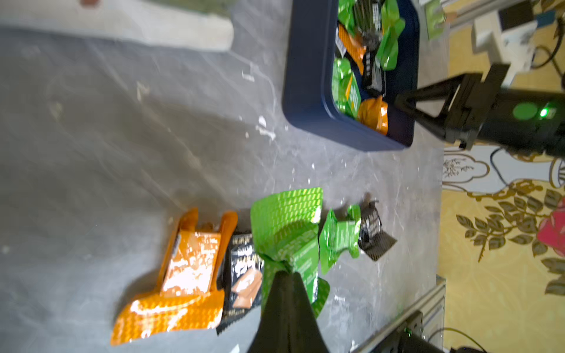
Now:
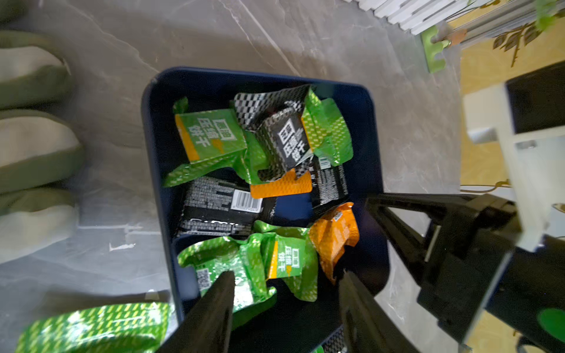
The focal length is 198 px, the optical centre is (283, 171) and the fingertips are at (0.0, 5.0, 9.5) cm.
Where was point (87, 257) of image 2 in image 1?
[230, 74]
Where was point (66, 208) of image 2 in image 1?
[231, 26]
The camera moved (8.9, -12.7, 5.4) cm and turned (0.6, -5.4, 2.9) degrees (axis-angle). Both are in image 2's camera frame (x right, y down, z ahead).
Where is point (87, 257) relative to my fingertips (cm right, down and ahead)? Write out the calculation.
In image 1: (230, 74)
Lens distortion: small
With the camera's turn undone = (230, 74) rotated by (-0.6, 5.4, -2.9) degrees = (245, 81)
Disparity in y = 81 − 257 = -176 px
Pixels from centre = 81 − 171 = -90 px
Depth = (focal length × move down − pixels from centre × move ahead) ÷ disparity = (198 × (-12.7) − (-90) × 5.4) ÷ (-176) = (-2514.6 − (-486)) ÷ (-176) = -2028.6 ÷ (-176) = 11.5 cm
Right of the camera ≈ -11.5 cm
Down from the camera ≈ 4.7 cm
From the fingertips = (right, down, depth) − fingertips = (-11.5, 4.7, 11.5) − (0.0, 5.0, 9.5) = (-11.5, -0.3, 2.0) cm
Between the fingers? no
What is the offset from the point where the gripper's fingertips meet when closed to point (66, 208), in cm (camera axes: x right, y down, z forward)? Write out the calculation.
In image 1: (231, 26)
Lens distortion: small
With the camera's turn undone = (231, 26) rotated by (-0.6, 5.4, -2.9) degrees = (244, 34)
Disparity in x = 244 − 66 = 178 px
Pixels from centre = 244 − 283 = -39 px
Depth = (focal length × move right − pixels from centre × move ahead) ÷ disparity = (198 × 8.9 − (-39) × 5.4) ÷ 178 = (1762.2 − (-210.6)) ÷ 178 = 1972.8 ÷ 178 = 11.1 cm
Right of the camera ≈ -12.3 cm
Down from the camera ≈ 2.0 cm
From the fingertips = (right, down, depth) − fingertips = (-12.3, 2.0, 11.1) − (0.0, 5.0, 9.5) = (-12.3, -3.0, 1.6) cm
Between the fingers? no
